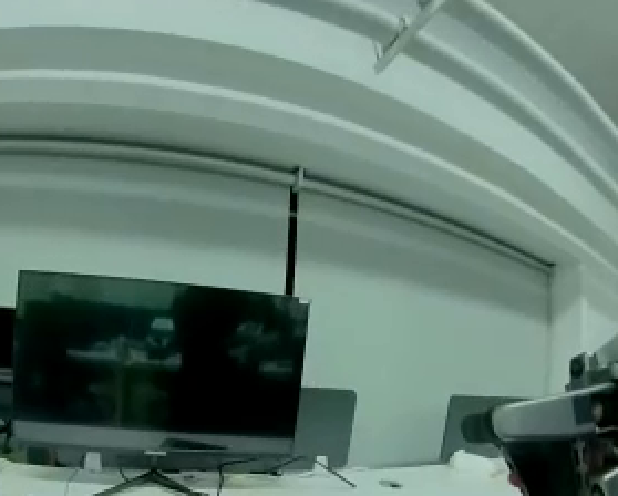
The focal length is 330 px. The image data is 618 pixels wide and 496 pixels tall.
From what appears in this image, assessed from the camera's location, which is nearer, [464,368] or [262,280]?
[262,280]

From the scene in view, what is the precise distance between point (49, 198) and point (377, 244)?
126.1cm

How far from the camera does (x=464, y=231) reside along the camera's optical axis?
172.6cm

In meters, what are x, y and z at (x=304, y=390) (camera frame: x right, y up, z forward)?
(0.001, -0.377, 0.854)

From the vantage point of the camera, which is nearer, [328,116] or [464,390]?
[328,116]

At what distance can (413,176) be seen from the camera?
138.0 cm

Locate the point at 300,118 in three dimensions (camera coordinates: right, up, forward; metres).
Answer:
(-0.018, 0.446, 1.209)

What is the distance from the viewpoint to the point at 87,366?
51.7 centimetres

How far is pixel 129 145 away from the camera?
1.098 meters

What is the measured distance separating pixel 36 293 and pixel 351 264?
1110mm

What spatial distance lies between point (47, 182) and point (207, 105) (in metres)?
0.597

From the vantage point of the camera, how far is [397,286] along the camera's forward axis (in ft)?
4.806

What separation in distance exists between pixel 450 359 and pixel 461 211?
67.1 centimetres

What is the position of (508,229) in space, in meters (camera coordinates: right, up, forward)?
(1.000, 0.137, 1.726)

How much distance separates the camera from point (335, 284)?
4.352ft

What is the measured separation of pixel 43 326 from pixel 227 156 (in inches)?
35.92

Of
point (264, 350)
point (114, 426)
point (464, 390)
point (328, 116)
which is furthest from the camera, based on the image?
point (464, 390)

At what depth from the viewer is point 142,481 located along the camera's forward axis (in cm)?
55.3

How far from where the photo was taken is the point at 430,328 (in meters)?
1.498

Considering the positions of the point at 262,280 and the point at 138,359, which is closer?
the point at 138,359

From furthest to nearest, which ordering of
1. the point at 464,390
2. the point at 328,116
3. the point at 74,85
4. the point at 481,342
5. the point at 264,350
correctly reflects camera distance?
the point at 481,342 → the point at 464,390 → the point at 328,116 → the point at 74,85 → the point at 264,350

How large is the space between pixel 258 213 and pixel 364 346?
2.137 feet

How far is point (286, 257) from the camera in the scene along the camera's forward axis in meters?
1.271
